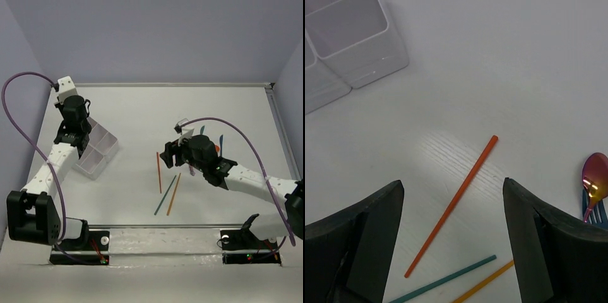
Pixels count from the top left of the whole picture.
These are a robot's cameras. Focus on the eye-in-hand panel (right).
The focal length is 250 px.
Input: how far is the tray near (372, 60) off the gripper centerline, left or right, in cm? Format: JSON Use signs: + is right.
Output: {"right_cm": -10.8}
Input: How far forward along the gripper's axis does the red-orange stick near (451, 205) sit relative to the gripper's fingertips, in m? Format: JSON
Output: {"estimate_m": 0.056}
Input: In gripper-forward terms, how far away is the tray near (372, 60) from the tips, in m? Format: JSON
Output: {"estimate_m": 0.216}
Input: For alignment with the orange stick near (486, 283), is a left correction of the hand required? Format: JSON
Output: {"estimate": false}
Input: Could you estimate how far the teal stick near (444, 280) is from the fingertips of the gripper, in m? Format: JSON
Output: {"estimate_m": 0.163}
